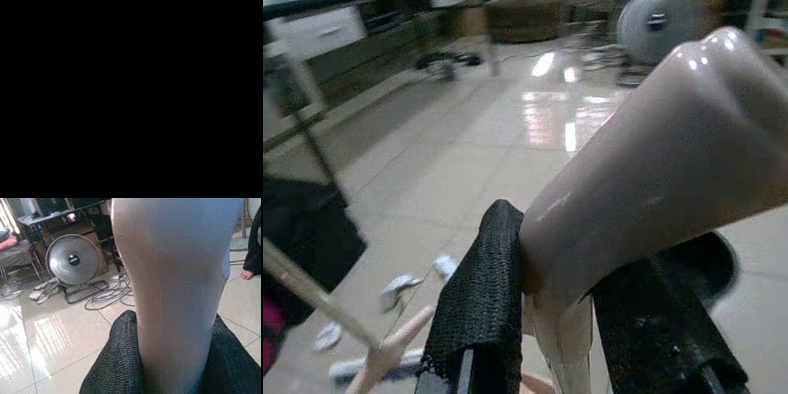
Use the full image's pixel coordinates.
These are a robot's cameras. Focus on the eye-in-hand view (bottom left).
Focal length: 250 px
* **point x=35, y=366 depth from viewpoint:** 143 cm
* **point x=240, y=349 depth estimate:** 6 cm
* **lens-to-point x=30, y=379 distance:** 134 cm
* **point x=148, y=357 distance to camera:** 6 cm
